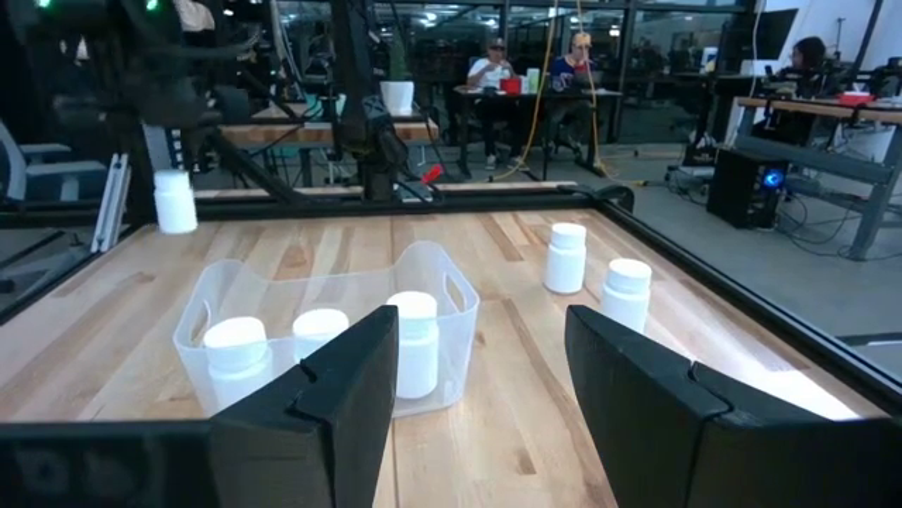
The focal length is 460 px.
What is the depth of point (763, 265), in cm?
263.9
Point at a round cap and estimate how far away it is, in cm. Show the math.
Position in the image: (627, 270)
Opposite edges: (608, 273), (650, 279)
Apparent size = √((650 − 608)² + (279 − 273)²) = 42 px
Real size ≈ 3.4 cm
Distance = focal length × real size ÷ apparent size = 460 × 3.4 ÷ 42 = 37.2 cm
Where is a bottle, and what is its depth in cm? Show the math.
Position in the image: (565, 268)
Opposite edges: (562, 292), (571, 223)
Apparent size = √((571 − 562)² + (292 − 223)²) = 70 px
Real size ≈ 7.7 cm
Distance = focal length × real size ÷ apparent size = 460 × 7.7 ÷ 70 = 50.6 cm
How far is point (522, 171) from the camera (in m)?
4.507
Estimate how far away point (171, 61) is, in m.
0.449
